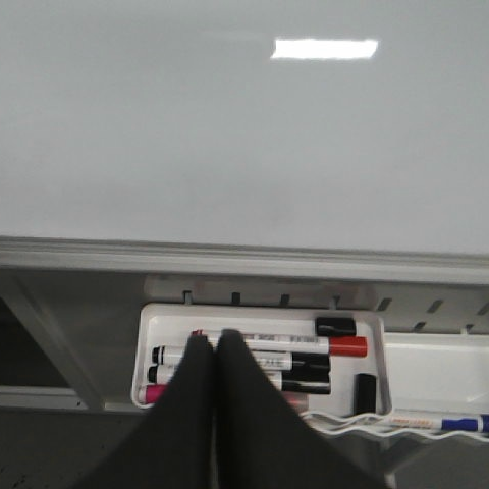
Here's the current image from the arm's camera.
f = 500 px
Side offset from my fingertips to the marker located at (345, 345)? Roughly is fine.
4 in right

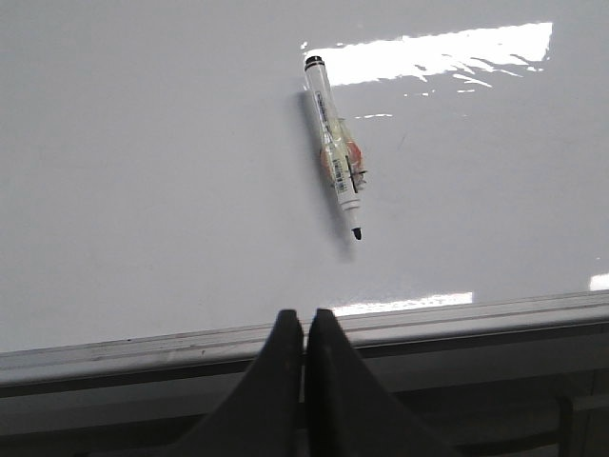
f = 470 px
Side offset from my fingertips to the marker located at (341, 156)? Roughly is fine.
1 in right

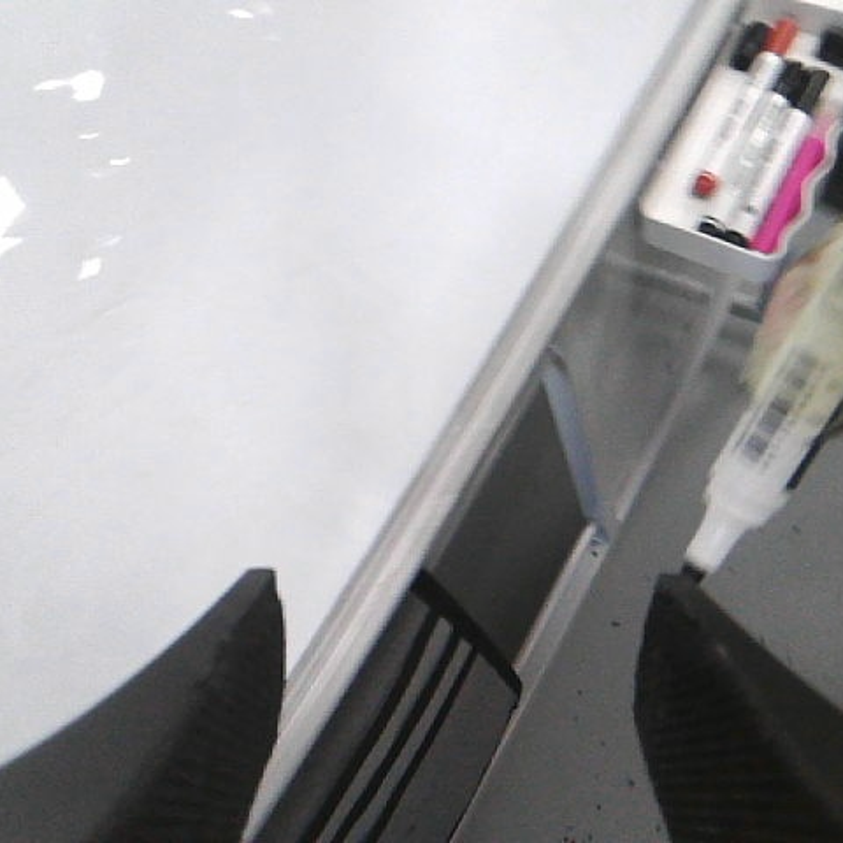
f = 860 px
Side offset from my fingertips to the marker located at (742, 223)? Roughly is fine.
7 in right

